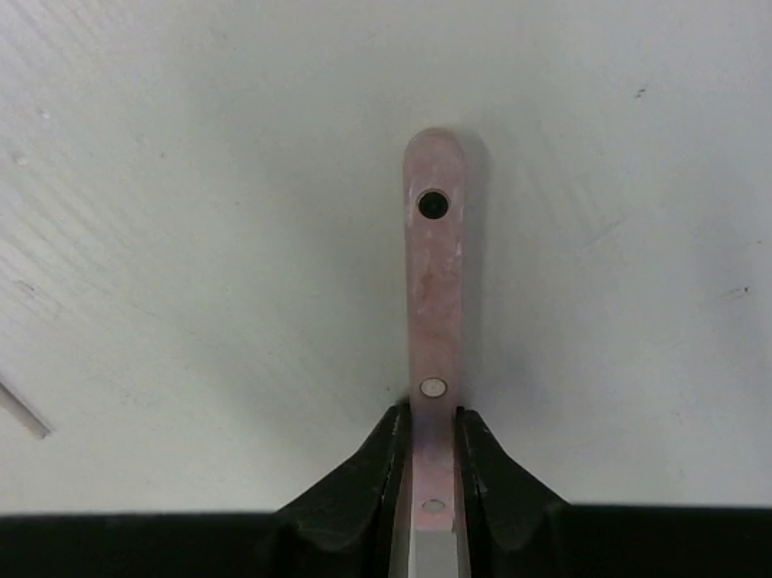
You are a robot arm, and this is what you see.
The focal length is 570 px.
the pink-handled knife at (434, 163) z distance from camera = 105 millimeters
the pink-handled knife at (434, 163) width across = 11 millimeters
